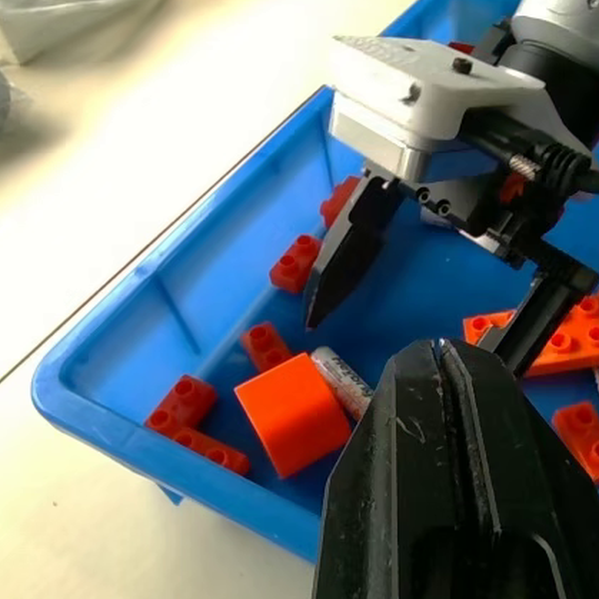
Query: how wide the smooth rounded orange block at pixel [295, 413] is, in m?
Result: The smooth rounded orange block at pixel [295, 413]: about 0.028 m.
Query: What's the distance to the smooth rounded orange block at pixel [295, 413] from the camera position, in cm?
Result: It's about 19.2 cm away.
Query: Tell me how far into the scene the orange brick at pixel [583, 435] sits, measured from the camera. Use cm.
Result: 20.7 cm, roughly.
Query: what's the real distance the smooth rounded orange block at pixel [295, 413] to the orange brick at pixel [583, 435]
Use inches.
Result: Around 4.2 in, point to point.
